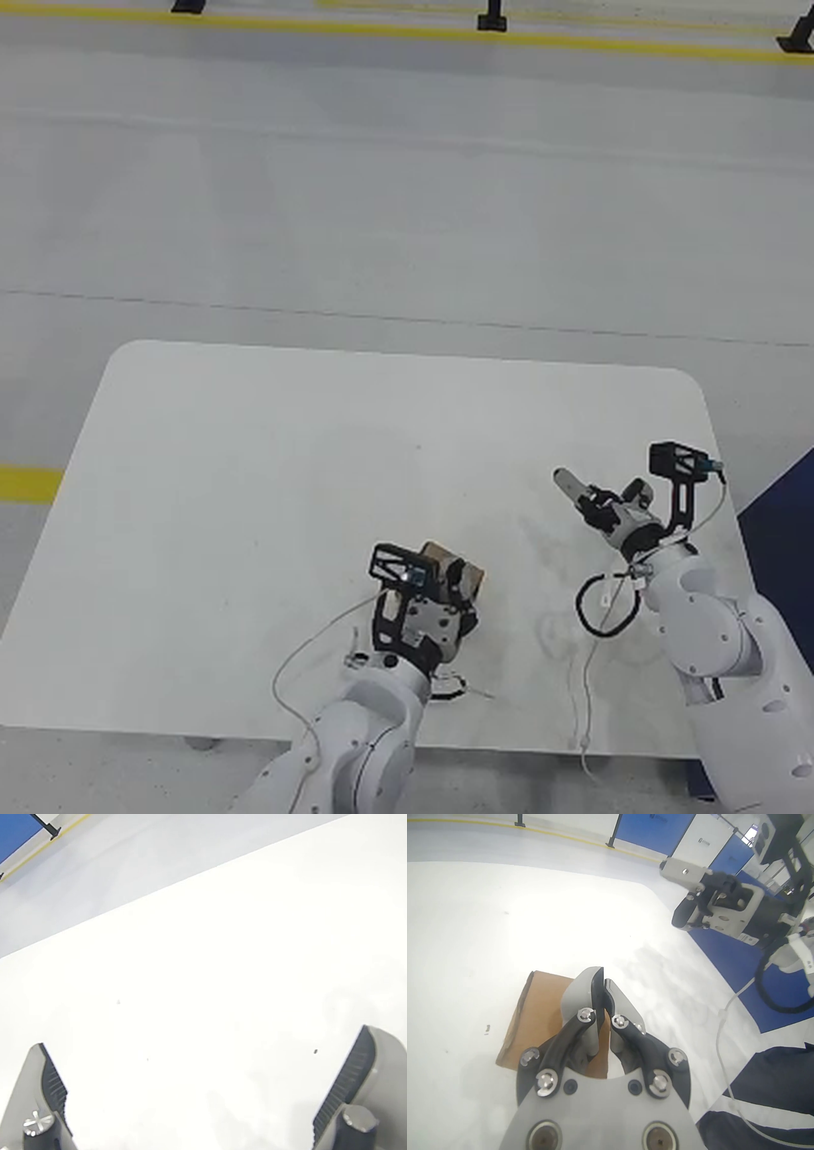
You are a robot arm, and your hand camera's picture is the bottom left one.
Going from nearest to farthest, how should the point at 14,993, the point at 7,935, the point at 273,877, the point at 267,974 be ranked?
the point at 267,974 < the point at 273,877 < the point at 14,993 < the point at 7,935

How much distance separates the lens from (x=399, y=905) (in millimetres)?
256

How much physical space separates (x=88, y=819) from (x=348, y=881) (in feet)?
11.46

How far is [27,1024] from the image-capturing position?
0.47m

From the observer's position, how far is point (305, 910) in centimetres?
30.1

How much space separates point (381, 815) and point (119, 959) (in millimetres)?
338

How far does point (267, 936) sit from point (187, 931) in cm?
10.7

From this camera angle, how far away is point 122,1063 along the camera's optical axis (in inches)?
12.64

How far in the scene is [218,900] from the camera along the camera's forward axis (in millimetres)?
373

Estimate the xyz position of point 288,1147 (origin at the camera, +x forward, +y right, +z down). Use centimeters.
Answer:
(19.9, 6.5, 12.0)

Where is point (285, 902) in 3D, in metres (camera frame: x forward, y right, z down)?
(0.319, 0.087, -0.079)

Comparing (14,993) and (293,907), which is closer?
(293,907)

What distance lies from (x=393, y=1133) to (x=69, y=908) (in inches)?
102.72

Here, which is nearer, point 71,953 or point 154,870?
point 71,953

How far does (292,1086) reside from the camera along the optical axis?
0.724ft

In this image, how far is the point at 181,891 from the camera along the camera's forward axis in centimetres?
42.2

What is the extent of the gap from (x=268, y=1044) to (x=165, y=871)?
69.09 inches

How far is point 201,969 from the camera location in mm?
331

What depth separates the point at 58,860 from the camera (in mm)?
3082

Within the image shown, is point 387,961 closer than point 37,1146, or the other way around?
point 37,1146

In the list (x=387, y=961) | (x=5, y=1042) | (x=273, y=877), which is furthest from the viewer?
(x=5, y=1042)

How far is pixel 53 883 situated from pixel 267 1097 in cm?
316.9

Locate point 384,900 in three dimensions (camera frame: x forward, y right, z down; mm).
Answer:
(265, 154, -67)
